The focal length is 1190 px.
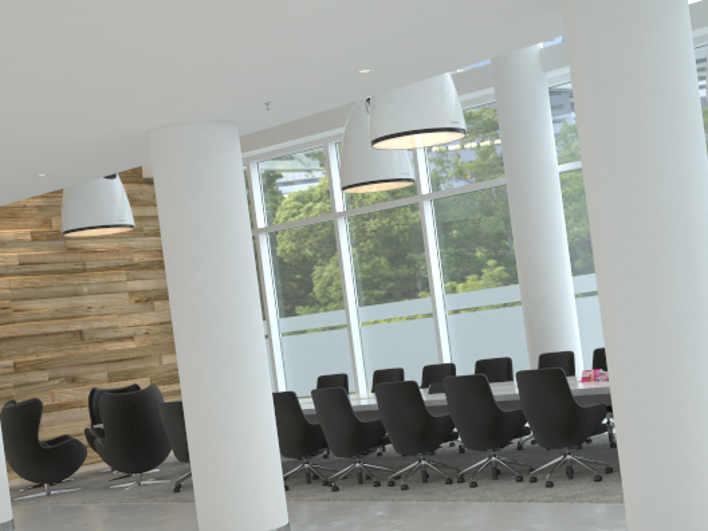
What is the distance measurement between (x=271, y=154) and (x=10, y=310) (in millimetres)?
4354

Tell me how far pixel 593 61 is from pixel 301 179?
1210 cm

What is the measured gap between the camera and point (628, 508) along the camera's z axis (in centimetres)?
610

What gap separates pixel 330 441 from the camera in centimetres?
1113

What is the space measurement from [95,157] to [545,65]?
21.5 ft

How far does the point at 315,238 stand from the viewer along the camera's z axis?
1785cm

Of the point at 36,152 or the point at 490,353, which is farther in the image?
the point at 490,353

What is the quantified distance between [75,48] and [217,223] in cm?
249

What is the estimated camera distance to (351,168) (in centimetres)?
1367

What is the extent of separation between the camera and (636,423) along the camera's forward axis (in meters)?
5.96

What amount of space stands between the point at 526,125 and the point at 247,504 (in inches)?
284

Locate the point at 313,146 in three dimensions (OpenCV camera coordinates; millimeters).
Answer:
(-582, -1727, 17640)

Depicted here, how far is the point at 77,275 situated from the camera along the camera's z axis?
717 inches

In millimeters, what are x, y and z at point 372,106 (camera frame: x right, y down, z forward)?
(169, -1407, 10679)

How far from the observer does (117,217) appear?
1494cm

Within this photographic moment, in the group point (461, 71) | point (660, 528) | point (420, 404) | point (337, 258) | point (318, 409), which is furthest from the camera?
point (337, 258)

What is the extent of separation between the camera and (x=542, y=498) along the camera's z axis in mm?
8923

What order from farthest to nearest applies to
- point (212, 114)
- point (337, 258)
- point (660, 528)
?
point (337, 258) → point (212, 114) → point (660, 528)

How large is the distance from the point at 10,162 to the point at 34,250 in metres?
8.46

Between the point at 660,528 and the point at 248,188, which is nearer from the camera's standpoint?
the point at 660,528

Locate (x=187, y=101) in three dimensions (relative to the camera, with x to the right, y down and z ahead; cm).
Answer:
(-109, -107, 804)

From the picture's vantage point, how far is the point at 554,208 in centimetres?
1427

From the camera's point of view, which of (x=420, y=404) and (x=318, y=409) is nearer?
(x=420, y=404)
